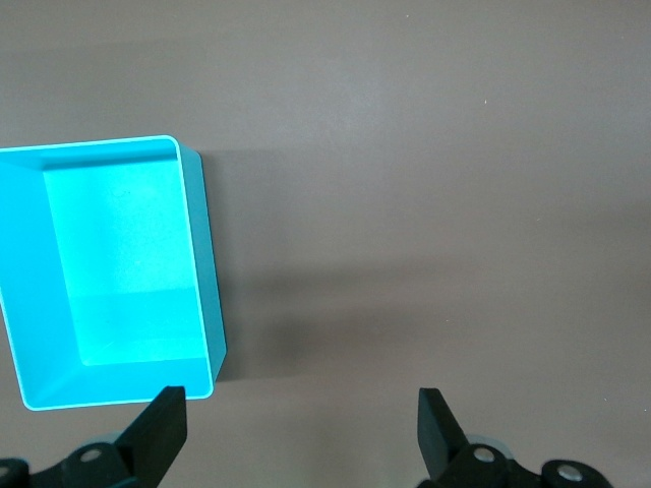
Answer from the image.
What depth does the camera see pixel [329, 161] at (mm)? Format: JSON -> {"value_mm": 535}
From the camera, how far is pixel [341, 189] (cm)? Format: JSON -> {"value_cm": 54.2}
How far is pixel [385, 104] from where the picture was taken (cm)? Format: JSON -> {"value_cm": 52.2}
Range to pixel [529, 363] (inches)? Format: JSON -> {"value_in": 23.2}
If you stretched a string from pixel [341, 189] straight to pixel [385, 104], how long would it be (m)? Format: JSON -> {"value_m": 0.126}
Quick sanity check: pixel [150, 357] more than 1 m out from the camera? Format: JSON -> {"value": false}
